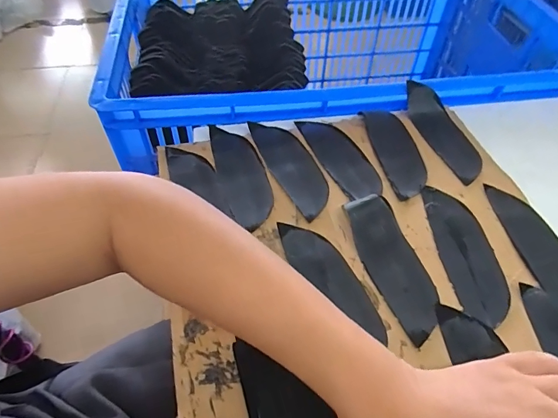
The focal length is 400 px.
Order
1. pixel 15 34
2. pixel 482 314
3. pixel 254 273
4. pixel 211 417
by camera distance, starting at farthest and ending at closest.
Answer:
1. pixel 15 34
2. pixel 482 314
3. pixel 211 417
4. pixel 254 273

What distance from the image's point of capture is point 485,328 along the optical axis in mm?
318

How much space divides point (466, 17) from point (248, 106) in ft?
2.246

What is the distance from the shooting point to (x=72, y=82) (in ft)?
6.706

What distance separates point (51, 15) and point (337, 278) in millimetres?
2463

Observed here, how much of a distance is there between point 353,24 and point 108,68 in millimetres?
602

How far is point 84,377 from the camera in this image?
439 millimetres

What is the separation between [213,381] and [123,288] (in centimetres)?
77.7

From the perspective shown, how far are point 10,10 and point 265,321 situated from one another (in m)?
2.559

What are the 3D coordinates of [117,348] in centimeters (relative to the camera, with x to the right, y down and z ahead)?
(-19.4, 16.8, 47.9)

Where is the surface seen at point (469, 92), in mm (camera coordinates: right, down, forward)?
(245, -149, 519)

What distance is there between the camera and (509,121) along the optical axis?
500mm

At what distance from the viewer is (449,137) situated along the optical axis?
466mm

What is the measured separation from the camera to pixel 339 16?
0.876 metres

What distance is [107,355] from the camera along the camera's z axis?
1.544 ft

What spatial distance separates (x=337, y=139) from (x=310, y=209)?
111 mm

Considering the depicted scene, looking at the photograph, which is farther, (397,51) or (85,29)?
(85,29)

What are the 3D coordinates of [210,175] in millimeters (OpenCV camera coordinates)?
(-71, -34, 416)

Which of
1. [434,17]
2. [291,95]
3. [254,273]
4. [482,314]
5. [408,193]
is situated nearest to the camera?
[254,273]

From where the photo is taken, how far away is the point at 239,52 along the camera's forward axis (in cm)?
71.3

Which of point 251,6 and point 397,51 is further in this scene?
point 397,51

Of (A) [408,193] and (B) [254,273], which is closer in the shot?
(B) [254,273]

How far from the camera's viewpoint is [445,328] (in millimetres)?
317
